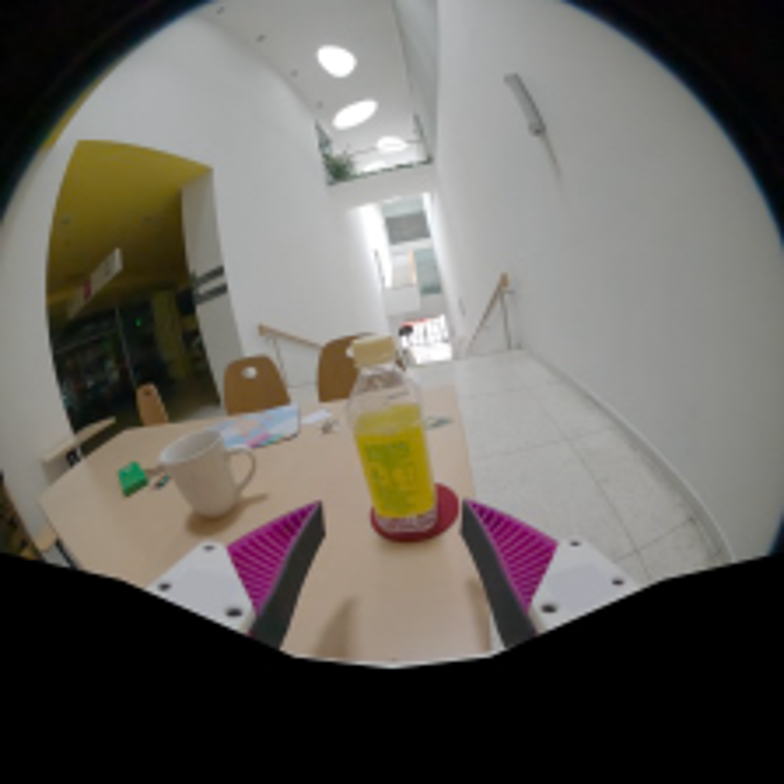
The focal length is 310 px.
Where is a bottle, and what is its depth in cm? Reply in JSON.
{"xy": [386, 407], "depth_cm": 22.9}
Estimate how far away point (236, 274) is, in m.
3.332
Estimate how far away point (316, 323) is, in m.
5.301
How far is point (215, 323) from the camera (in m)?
3.327
